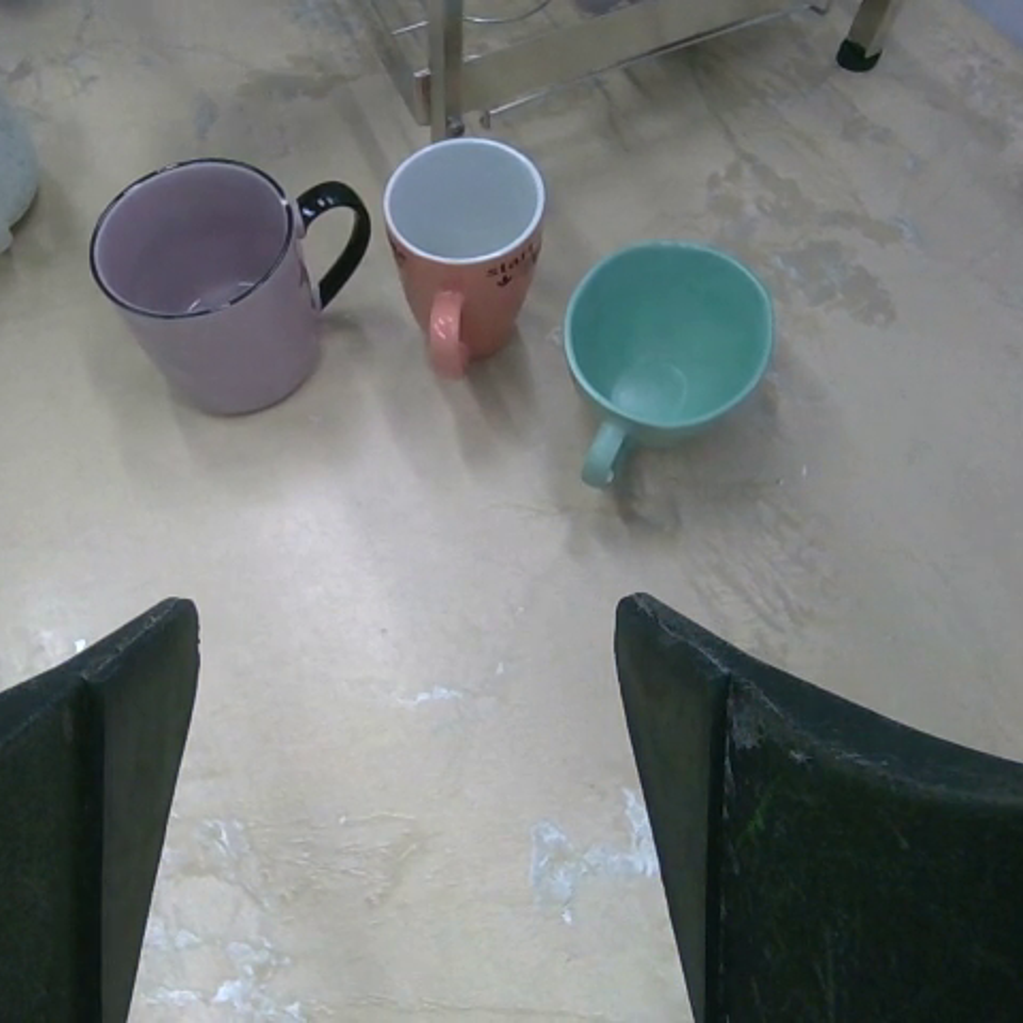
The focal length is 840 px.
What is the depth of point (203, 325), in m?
0.346
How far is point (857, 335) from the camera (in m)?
0.411
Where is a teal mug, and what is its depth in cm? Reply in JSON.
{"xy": [668, 335], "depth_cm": 39.3}
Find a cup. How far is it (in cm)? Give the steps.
Location: (465, 197)
Edge pixels: (445, 140), (505, 342)
Apparent span = sqrt((505 - 445)^2 + (342 - 140)^2) = 211 px
Real span ≈ 9.5 cm
Distance = focal length * real span / apparent span = 840 * 9.5 / 211 = 37.8 cm
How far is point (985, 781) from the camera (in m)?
0.067
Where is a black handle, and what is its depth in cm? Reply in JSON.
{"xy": [327, 197], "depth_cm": 37.1}
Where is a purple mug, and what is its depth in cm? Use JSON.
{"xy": [195, 250], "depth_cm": 40.6}
